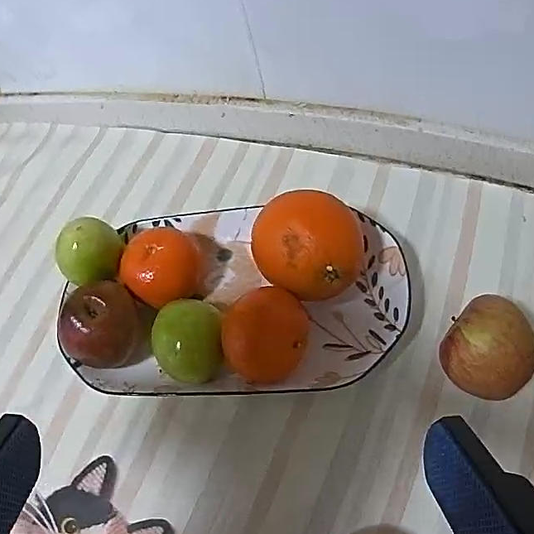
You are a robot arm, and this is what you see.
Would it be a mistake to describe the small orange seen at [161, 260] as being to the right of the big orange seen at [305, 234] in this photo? Yes.
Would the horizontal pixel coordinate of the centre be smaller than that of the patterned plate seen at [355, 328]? Yes.
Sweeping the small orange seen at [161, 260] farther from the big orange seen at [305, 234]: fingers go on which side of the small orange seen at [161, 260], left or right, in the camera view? Right.
